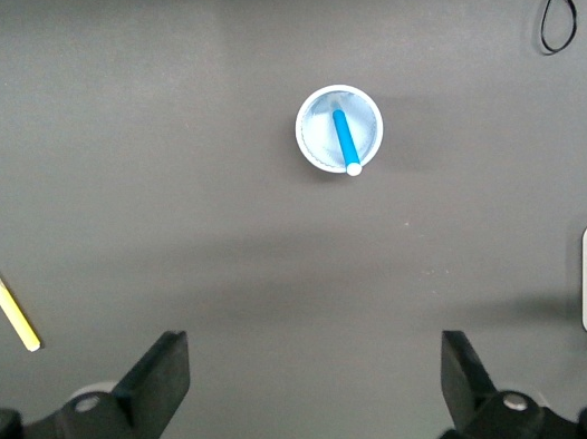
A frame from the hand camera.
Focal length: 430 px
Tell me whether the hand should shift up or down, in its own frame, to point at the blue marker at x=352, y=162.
up

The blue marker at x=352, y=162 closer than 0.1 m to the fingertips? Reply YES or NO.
NO

